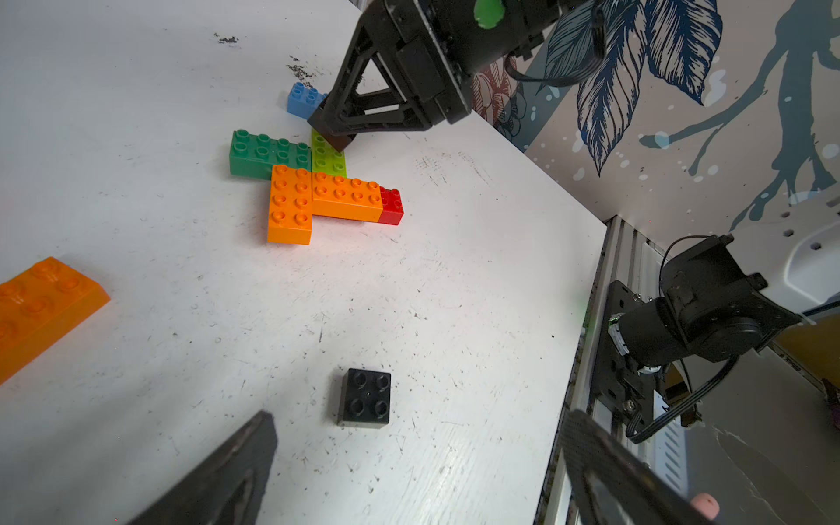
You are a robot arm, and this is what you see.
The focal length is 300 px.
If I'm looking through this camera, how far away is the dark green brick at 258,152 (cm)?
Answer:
25 centimetres
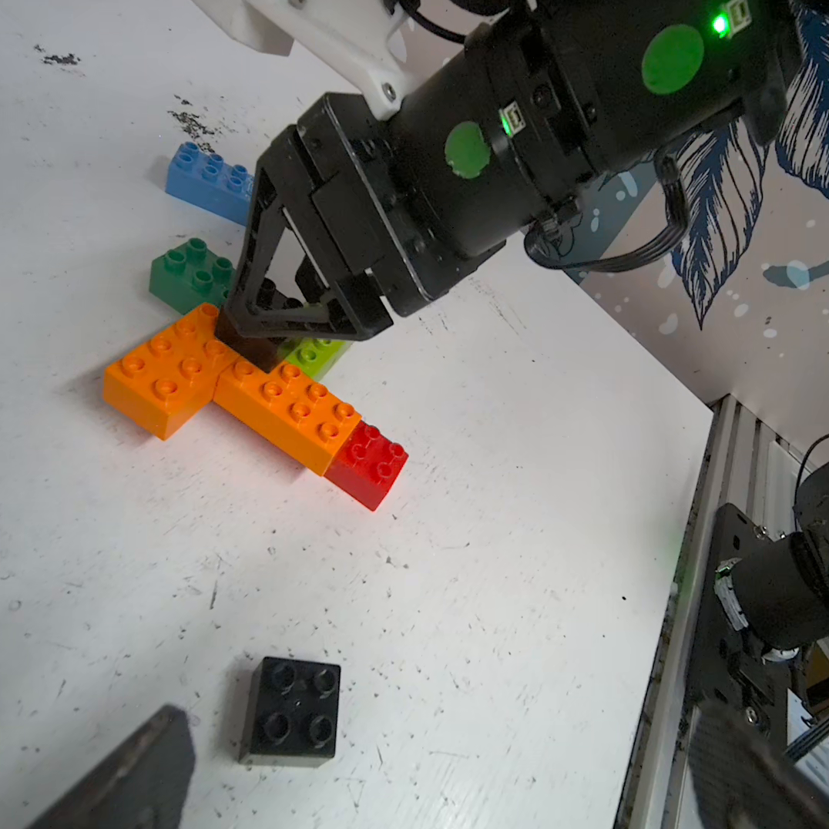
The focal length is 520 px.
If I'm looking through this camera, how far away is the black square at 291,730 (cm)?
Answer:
19 centimetres
